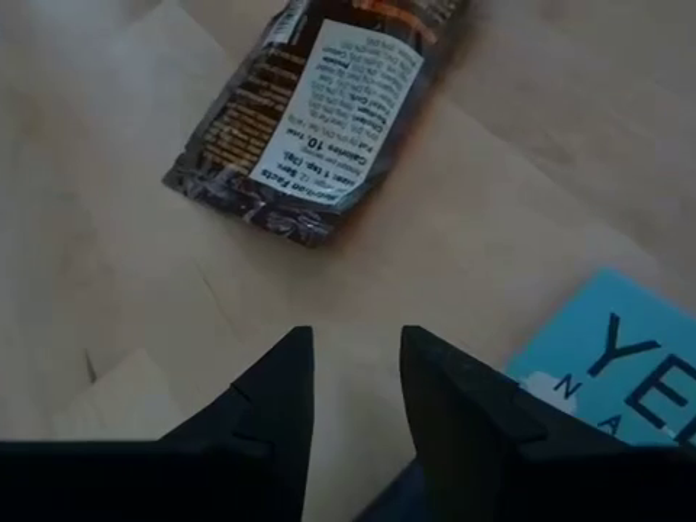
Input: Let me check the distance from pixel column 64, row 354 to pixel column 466, row 466. Measure in centimetres.
Output: 14.4 cm
Input: Camera-to-pixel column 270, row 129 range in centimetres?
Output: 17.2 cm
Input: In terms of distance to the camera, which is greater: pixel column 64, row 354 or pixel column 106, row 184?
Output: Pixel column 106, row 184
Input: How far away from the viewer does pixel column 466, row 466 sit in centimetres?
Output: 7.1 cm
